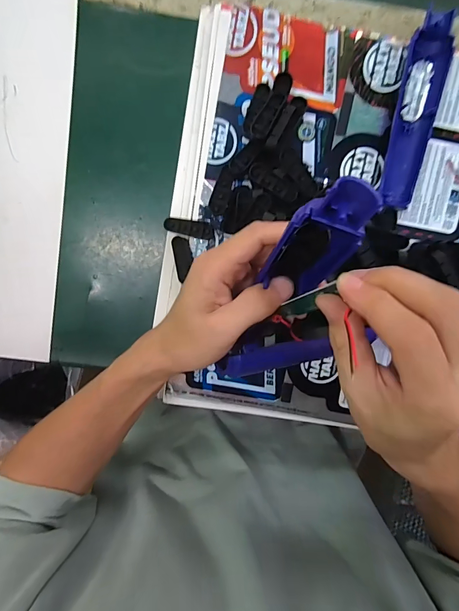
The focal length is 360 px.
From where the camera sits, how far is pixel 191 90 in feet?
1.136

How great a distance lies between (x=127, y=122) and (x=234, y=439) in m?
0.360

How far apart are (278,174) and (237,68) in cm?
10.6

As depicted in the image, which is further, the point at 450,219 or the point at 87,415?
the point at 450,219

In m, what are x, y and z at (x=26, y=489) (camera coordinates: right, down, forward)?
(-0.179, 0.163, 0.319)

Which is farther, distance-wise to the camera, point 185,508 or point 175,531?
point 185,508

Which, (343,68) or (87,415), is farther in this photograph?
(343,68)

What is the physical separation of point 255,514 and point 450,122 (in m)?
0.408

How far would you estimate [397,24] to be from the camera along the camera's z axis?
347 mm

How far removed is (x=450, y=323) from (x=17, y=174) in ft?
1.266

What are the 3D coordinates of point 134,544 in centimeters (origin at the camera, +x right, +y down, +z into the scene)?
(-7.8, 19.7, 29.8)

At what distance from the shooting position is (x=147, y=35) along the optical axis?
34.2cm

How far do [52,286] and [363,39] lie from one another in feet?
1.246

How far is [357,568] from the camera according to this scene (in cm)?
29.3

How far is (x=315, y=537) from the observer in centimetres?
31.8

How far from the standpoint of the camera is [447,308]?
17.0 centimetres

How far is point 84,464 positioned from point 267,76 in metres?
0.386

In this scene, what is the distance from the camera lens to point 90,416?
29.4 centimetres

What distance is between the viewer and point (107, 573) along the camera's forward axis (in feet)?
0.883

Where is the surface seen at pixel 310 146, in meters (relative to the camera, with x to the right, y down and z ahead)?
(0.078, -0.153, 0.348)

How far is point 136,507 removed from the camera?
35.6 cm
